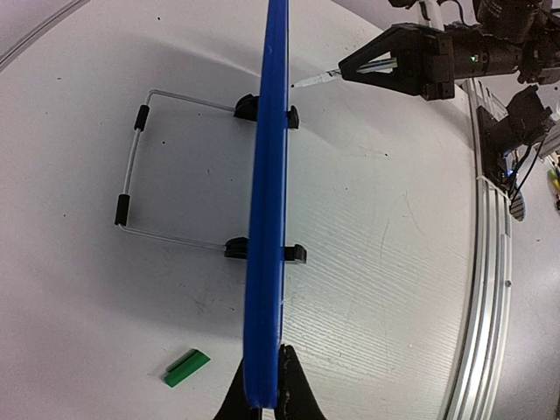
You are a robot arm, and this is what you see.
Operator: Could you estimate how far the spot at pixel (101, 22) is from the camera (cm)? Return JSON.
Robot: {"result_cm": 32.5}
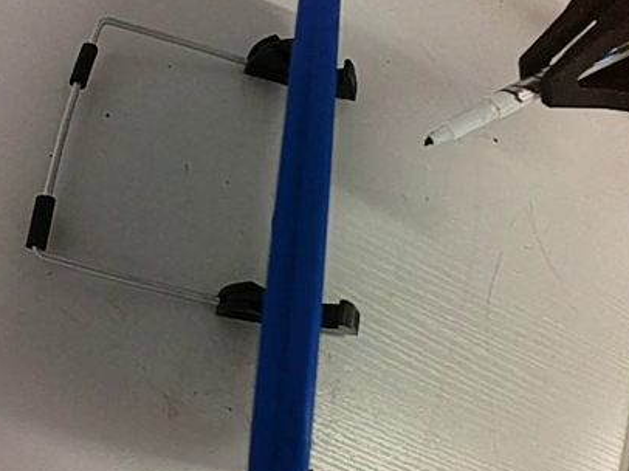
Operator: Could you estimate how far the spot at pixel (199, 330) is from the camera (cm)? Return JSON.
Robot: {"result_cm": 26.0}
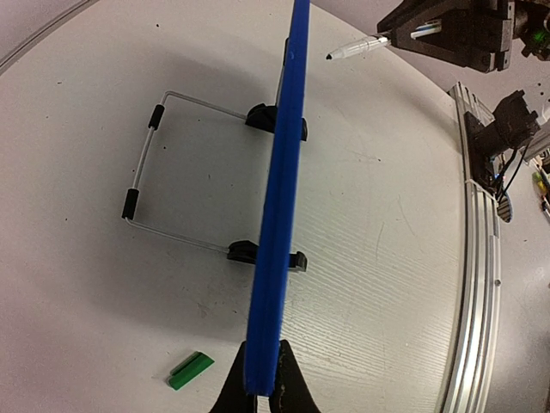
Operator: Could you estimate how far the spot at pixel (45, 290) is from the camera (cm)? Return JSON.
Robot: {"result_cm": 19.7}
